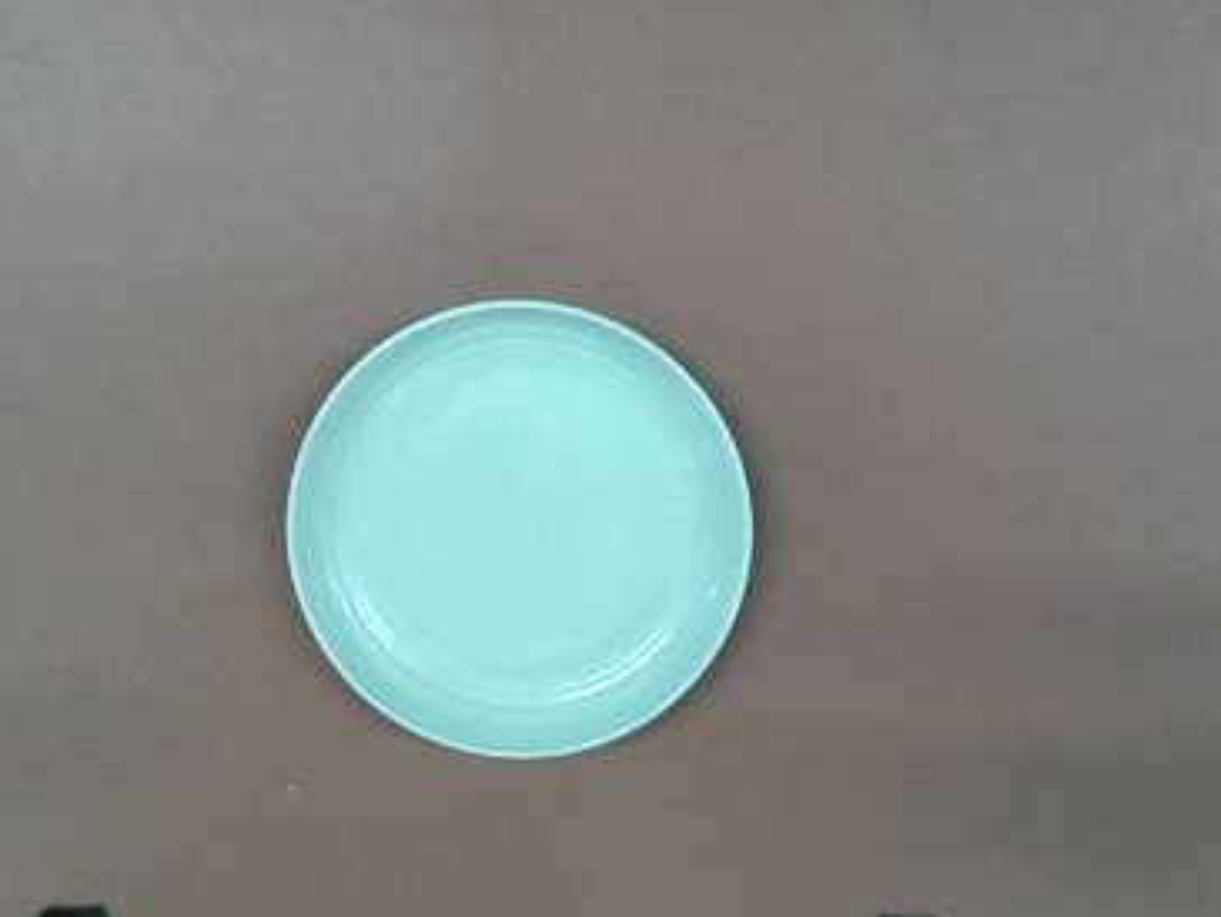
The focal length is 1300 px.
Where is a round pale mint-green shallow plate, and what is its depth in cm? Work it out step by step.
Pixel: (520, 517)
Edge pixels: (289, 530), (750, 530)
Apparent size = 750 - 289 = 461 px
Physical size ≈ 19.8 cm
Distance from the camera = focal length * physical size / apparent size = 1300 * 19.8 / 461 = 55.8 cm
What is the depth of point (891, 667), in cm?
58.1
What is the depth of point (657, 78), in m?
0.545
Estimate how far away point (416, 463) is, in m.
0.569
